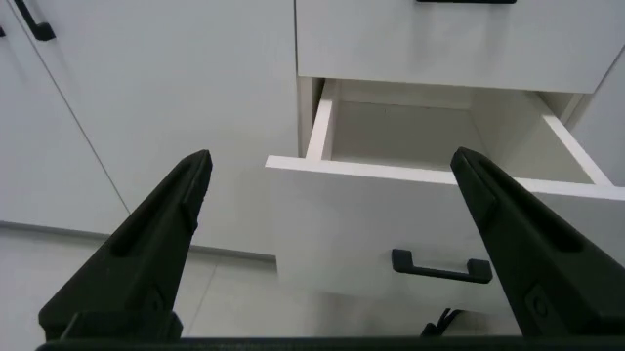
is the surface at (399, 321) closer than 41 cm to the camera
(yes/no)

No

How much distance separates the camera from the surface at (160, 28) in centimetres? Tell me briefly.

It's about 41.7 cm away.

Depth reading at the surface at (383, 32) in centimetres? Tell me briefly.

Roughly 38.4 cm.

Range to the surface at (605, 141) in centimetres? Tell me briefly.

Depth: 44.3 cm.

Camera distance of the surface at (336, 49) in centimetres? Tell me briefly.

Close to 40.4 cm.

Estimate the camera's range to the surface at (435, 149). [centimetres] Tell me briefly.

Close to 59.4 cm.

